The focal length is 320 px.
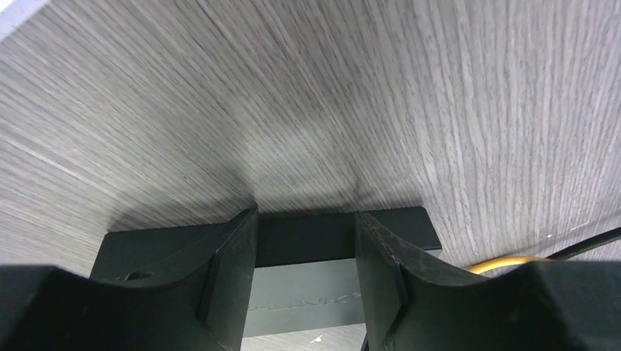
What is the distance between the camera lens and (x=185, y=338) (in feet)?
0.21

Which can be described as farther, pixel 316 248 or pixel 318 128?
pixel 316 248

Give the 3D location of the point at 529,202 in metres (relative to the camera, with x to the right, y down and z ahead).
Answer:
(0.122, 0.015, 0.175)

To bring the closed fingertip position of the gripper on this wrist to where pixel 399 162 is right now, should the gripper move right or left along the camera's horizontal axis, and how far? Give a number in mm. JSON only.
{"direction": "right", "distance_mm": 42}

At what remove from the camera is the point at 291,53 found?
95mm

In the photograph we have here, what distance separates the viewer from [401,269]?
0.08 metres

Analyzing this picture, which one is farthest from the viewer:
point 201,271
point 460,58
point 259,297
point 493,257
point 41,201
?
point 493,257

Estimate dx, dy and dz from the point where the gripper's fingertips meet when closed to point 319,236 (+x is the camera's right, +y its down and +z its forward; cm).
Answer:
(0.8, 1.2, 0.7)

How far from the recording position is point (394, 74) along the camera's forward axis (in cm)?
10.5

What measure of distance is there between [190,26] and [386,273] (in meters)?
0.09

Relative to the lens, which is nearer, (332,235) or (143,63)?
(143,63)

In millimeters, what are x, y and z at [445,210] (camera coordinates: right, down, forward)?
(73, 19, 171)

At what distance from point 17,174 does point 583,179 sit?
0.26 m

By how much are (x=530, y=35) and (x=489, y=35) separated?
0.01 metres

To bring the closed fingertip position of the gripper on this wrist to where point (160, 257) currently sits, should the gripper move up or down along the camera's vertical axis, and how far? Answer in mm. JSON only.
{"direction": "down", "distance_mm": 19}

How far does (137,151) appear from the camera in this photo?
0.12 meters

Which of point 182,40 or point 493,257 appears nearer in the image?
point 182,40

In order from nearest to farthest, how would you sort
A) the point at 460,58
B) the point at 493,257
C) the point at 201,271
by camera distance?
the point at 201,271 < the point at 460,58 < the point at 493,257

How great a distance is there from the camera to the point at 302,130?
0.387 feet

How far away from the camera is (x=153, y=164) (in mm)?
121

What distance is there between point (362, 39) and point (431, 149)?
6.1 centimetres

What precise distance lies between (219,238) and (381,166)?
0.07 meters

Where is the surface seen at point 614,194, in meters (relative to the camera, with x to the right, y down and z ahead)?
(0.175, 0.010, 0.180)

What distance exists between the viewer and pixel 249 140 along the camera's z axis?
11.9cm

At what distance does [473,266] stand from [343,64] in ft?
0.65

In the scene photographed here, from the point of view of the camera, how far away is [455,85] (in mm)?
111

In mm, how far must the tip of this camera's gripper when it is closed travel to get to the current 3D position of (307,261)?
22
